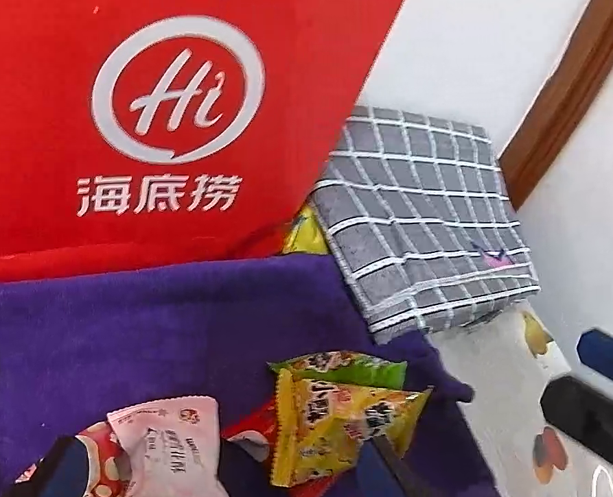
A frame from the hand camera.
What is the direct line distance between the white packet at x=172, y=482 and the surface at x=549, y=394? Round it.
6 in
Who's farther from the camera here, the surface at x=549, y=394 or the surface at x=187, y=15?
the surface at x=187, y=15
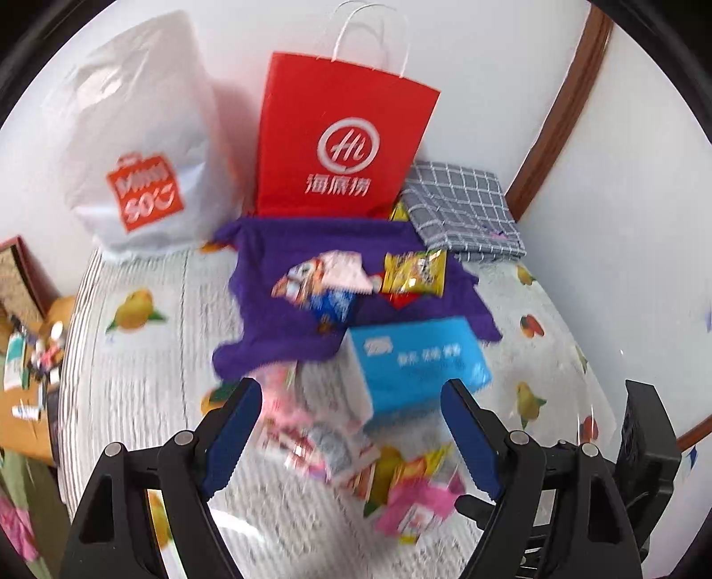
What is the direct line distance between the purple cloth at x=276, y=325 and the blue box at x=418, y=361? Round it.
6 in
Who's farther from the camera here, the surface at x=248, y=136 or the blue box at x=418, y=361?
the surface at x=248, y=136
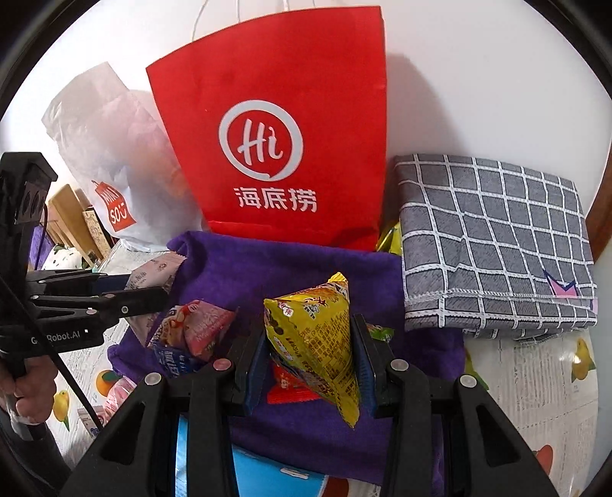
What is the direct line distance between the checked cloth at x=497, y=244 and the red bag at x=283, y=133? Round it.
10 in
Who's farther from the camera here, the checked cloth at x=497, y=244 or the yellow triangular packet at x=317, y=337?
the checked cloth
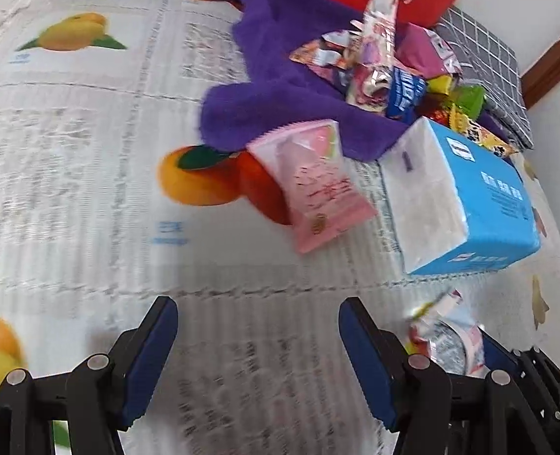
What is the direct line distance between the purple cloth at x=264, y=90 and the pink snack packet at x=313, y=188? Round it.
2 in
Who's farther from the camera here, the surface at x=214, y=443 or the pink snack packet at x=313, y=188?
the pink snack packet at x=313, y=188
